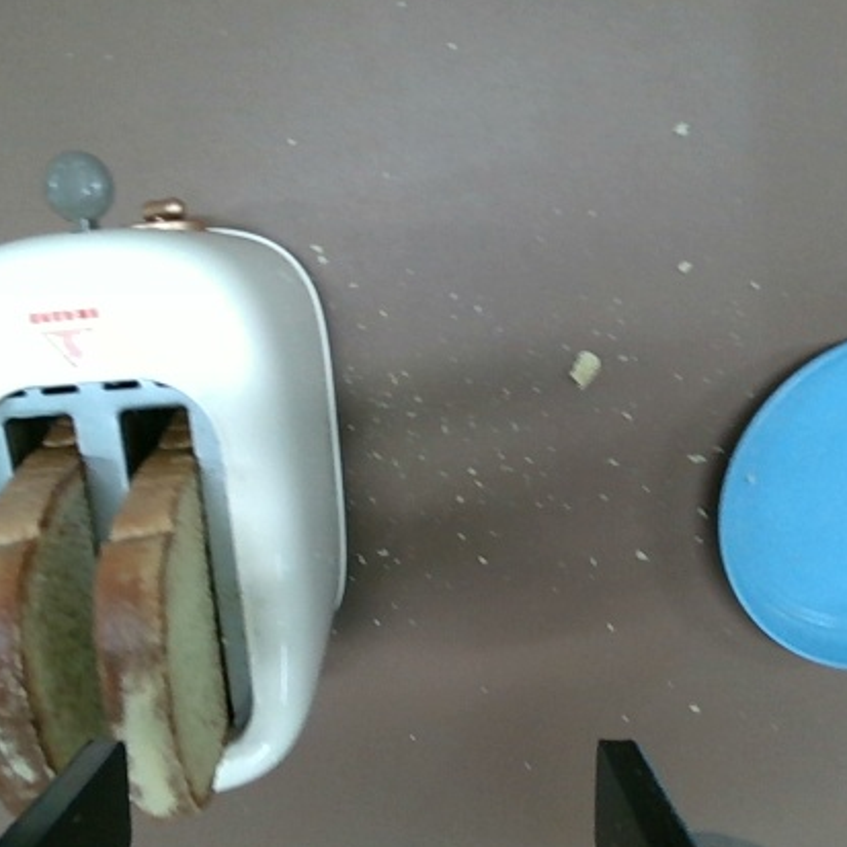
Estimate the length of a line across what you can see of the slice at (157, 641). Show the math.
Physical size ≈ 10.8 cm
Edges: (136, 472), (179, 814)
Apparent size = √((179 - 136)² + (814 - 472)²) = 345 px
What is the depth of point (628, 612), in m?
0.47
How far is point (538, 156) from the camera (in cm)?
40.8
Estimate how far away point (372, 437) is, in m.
0.44
